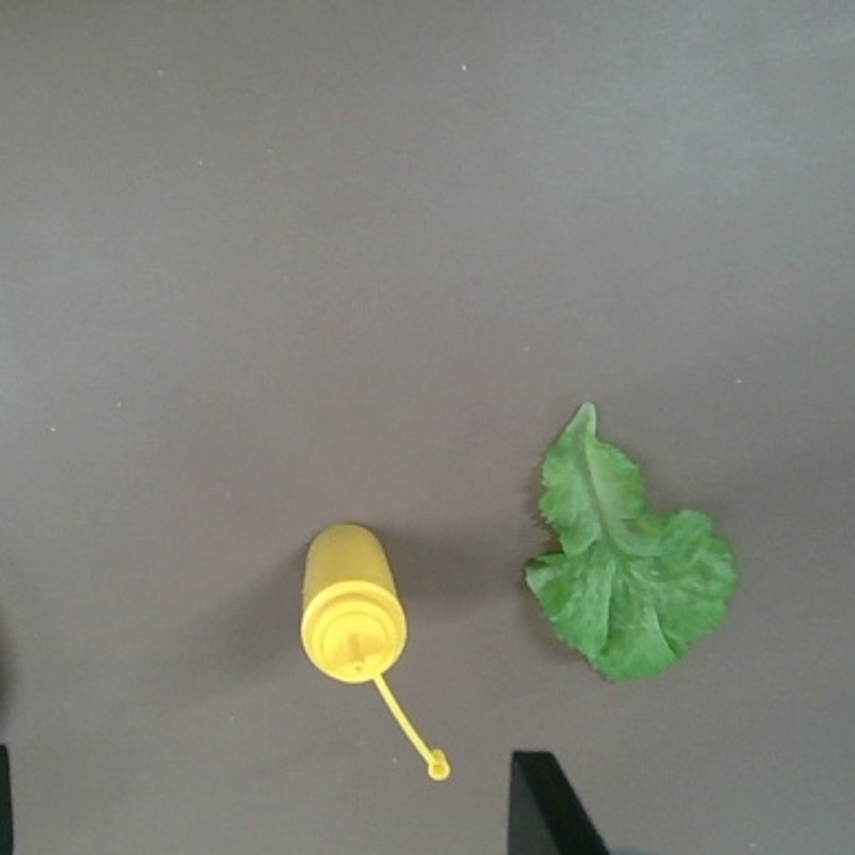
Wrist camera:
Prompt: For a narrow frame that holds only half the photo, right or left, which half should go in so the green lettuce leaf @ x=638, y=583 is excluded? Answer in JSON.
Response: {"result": "left"}

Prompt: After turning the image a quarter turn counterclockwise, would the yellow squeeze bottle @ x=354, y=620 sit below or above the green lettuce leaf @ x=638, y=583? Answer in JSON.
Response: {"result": "below"}

